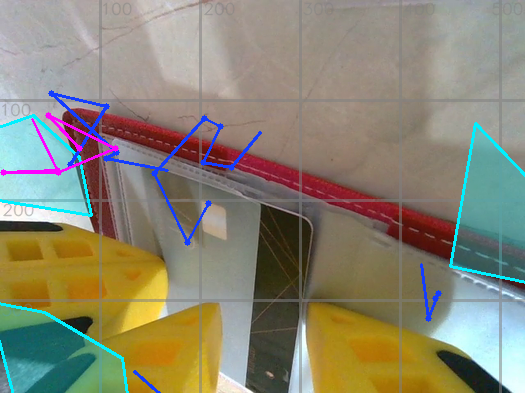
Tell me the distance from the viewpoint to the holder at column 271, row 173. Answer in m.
0.077 m
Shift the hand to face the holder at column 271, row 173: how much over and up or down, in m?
0.001 m to the right, then 0.044 m up
